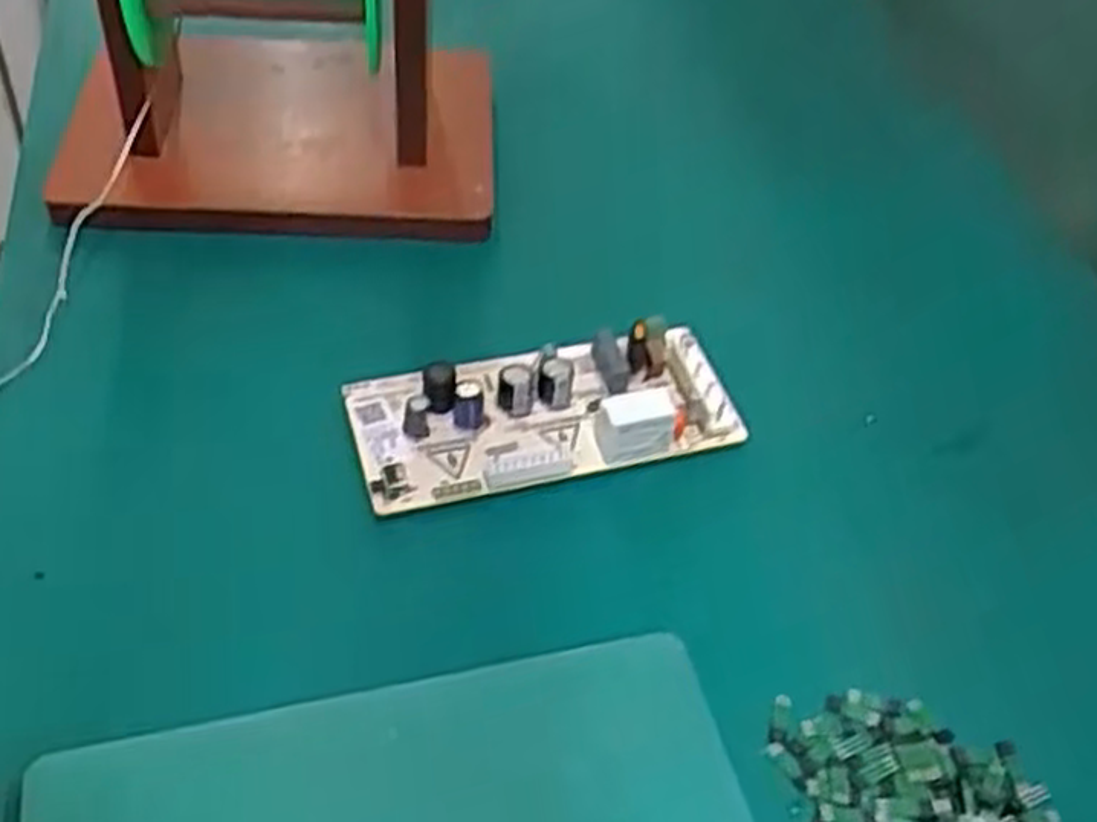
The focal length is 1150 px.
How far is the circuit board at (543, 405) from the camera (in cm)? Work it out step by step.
Edges: (357, 454), (720, 377)
True size ≈ 10.1 cm
Size in the image = √((720 - 357)² + (454 - 377)²) = 371 px
Depth = focal length × true size / size in the image = 1150 × 10.1 / 371 = 31.3 cm
